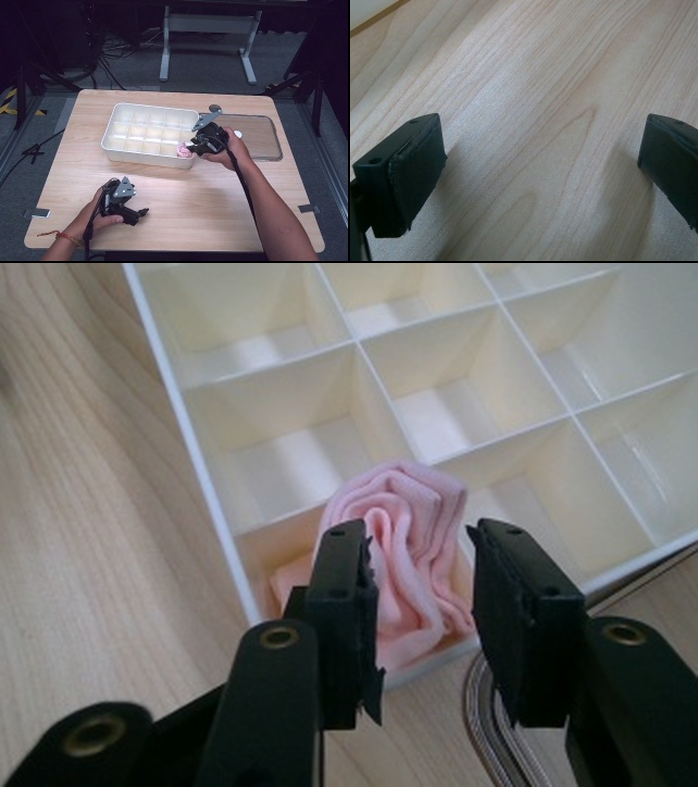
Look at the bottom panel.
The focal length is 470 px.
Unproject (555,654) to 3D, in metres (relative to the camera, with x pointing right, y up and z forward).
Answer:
(0.032, -0.020, 0.071)

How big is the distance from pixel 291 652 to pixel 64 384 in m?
0.216

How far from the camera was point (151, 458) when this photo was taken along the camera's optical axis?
213 millimetres

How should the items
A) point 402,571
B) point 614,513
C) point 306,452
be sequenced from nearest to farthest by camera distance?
point 402,571, point 614,513, point 306,452

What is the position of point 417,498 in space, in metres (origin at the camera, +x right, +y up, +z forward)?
(0.020, 0.008, 0.136)

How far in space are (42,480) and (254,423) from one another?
9.3 cm

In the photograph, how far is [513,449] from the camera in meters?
0.181

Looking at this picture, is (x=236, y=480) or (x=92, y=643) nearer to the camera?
(x=92, y=643)

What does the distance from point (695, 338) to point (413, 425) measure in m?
0.119

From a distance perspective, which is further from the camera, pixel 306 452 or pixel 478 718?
pixel 306 452

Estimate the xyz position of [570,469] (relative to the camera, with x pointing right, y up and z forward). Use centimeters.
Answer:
(8.9, 2.2, 18.3)

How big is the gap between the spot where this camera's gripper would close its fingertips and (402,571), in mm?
18

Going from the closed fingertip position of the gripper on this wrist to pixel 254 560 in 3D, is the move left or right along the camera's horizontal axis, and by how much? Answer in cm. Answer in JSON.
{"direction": "left", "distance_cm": 5.0}

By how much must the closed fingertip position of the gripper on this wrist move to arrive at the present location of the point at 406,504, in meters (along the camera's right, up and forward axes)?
(0.001, 0.015, 0.027)

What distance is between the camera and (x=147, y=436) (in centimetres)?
21.6

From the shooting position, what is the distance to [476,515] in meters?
0.207

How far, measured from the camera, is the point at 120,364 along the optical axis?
0.751 feet

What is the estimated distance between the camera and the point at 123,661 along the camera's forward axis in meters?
0.183

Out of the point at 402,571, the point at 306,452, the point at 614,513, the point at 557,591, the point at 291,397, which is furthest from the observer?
the point at 306,452

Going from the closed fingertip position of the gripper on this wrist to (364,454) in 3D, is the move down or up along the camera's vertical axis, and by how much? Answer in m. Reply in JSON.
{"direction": "up", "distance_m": 0.041}

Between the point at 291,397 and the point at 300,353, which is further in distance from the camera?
the point at 300,353

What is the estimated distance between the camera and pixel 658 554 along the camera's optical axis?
12.3cm

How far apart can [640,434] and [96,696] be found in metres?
0.257

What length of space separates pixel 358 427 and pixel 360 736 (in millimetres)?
130

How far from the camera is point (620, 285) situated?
0.662 feet

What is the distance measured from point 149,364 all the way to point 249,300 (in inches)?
2.27

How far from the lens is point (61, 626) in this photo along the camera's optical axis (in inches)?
7.35
